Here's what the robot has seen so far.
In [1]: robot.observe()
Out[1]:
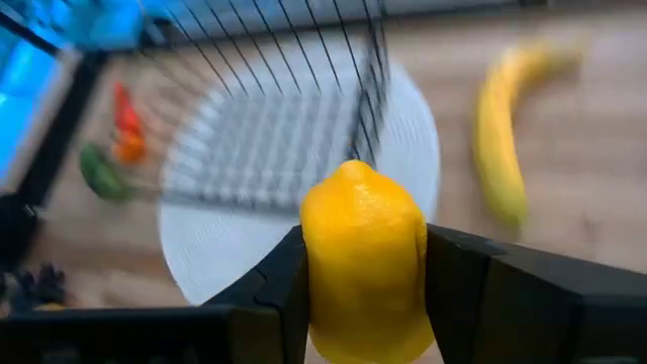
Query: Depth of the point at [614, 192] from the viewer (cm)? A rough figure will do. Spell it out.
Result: twenty-eight centimetres
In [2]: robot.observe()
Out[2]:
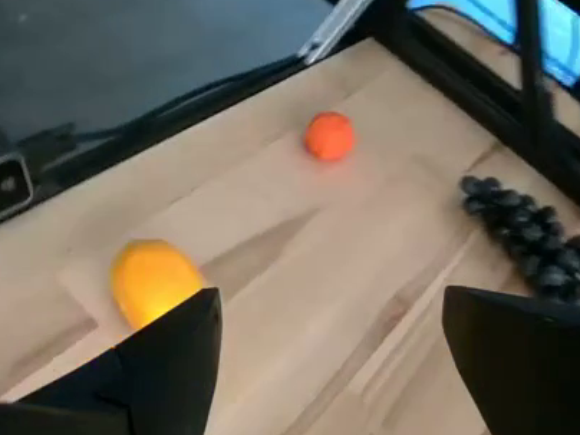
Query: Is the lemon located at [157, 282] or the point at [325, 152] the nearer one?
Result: the lemon located at [157, 282]
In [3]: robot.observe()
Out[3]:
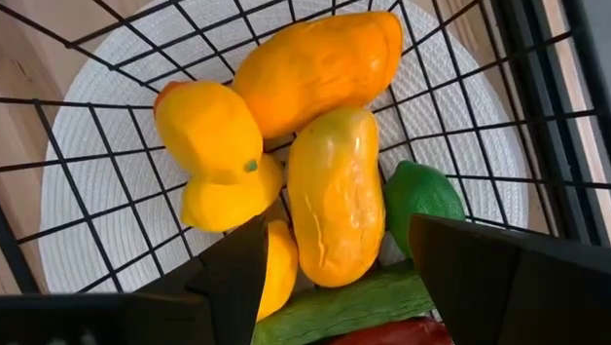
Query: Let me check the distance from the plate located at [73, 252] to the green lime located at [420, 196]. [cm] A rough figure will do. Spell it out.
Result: twenty-seven centimetres
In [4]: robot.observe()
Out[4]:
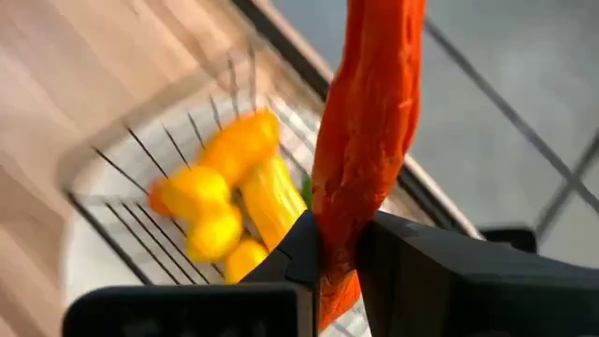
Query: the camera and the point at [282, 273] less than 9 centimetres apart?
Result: yep
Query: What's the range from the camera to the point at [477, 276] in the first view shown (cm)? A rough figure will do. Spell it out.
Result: seven centimetres
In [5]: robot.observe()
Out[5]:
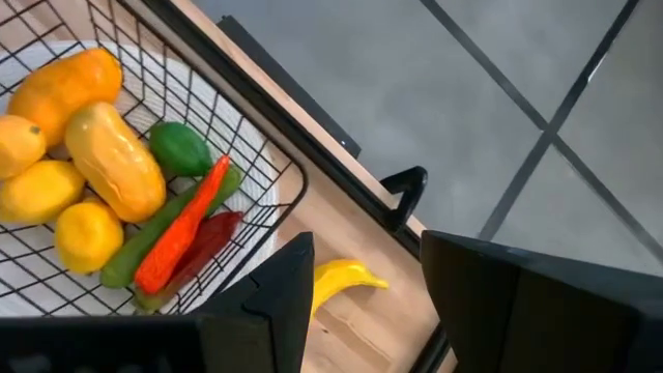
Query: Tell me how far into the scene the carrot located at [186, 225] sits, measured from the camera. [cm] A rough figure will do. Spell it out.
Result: thirty-three centimetres
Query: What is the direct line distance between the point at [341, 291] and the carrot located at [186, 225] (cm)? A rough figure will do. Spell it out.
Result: twenty centimetres
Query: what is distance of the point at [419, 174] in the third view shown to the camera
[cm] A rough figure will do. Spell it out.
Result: twenty centimetres
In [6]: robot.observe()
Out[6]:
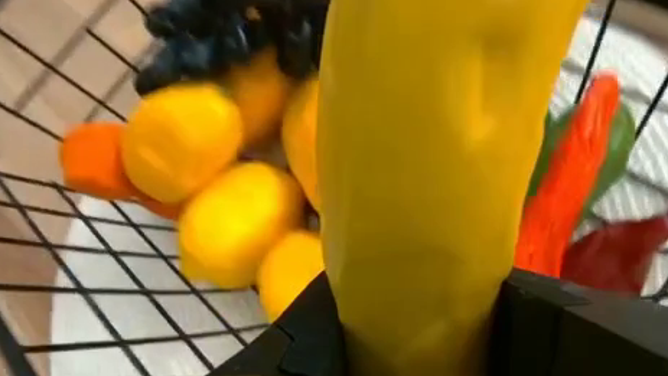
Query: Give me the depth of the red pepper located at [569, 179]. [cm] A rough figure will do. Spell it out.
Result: seventeen centimetres
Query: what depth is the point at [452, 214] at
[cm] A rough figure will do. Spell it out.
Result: seven centimetres
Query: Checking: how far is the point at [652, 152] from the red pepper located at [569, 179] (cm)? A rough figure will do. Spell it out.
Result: seven centimetres
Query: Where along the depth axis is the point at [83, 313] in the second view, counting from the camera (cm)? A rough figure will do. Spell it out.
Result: twenty-eight centimetres
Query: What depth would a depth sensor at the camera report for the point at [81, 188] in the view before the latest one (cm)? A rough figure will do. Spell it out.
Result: thirty-three centimetres
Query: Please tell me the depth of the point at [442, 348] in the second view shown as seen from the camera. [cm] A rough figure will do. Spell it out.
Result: thirty-four centimetres
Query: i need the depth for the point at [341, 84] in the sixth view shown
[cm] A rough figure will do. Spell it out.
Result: seven centimetres
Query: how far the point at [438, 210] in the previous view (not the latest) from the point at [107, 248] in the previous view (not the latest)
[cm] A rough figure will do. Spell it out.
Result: one hundred thirty-eight centimetres
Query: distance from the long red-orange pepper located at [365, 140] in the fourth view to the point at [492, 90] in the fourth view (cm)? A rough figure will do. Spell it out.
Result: two hundred two centimetres
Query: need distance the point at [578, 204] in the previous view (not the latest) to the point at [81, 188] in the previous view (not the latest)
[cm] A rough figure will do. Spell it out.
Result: two hundred thirteen centimetres
